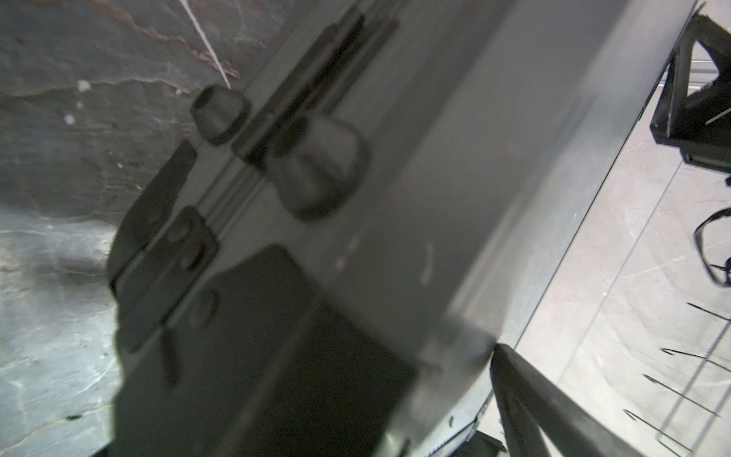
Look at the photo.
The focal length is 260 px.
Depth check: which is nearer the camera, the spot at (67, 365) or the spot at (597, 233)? The spot at (67, 365).
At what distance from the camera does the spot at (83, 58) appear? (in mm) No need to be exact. 69 millimeters.
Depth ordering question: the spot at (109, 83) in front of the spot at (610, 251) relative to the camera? Yes.
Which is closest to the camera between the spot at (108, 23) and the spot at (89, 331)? The spot at (108, 23).
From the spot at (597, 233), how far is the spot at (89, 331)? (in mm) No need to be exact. 790 millimeters.
